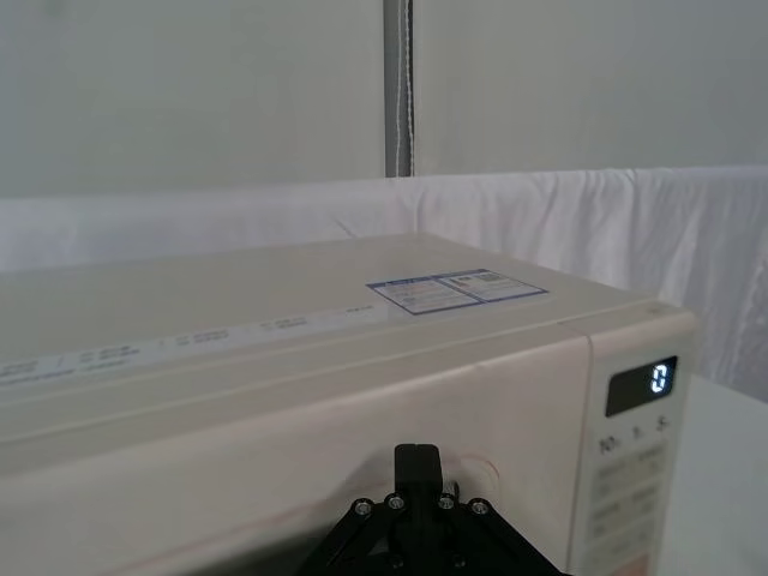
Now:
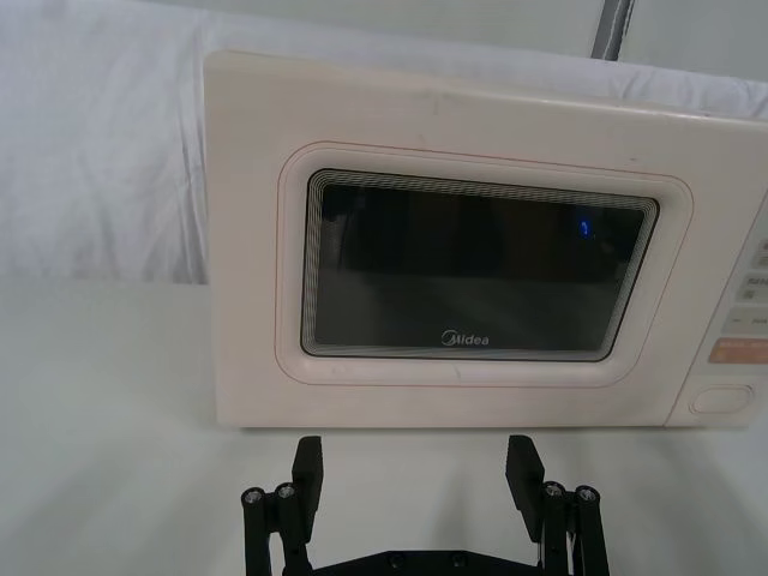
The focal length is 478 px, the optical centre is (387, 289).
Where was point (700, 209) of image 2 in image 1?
[511, 475]
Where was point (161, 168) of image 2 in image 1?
out of view
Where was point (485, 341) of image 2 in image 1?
out of view
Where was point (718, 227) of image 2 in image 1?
[540, 483]
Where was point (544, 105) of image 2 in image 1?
[207, 454]
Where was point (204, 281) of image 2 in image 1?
out of view
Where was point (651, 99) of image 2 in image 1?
[447, 211]
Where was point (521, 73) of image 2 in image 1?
[295, 212]
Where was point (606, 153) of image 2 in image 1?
[348, 471]
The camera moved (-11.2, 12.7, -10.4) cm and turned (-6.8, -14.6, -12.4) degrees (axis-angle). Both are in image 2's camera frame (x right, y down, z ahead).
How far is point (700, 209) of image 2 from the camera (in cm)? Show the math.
In image 1: (511, 475)
Lens distortion: small
Without the rotation = (511, 475) rotated by (6.8, 14.6, 12.4) degrees = (602, 463)
Parallax in y = 463 - 209 = 254 px
Pixels from centre = 463 - 289 = 174 px
Depth = (focal length × move down - pixels from centre × move ahead) / parallax = (478 × 12.7 - 174 × (-10.4)) / 254 = (6070.6 - (-1809.6)) / 254 = 7880.2 / 254 = 31.0 cm
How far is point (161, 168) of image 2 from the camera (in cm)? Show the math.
In image 1: out of view, so can't triangulate
Depth by eye ≈ 57.8 cm
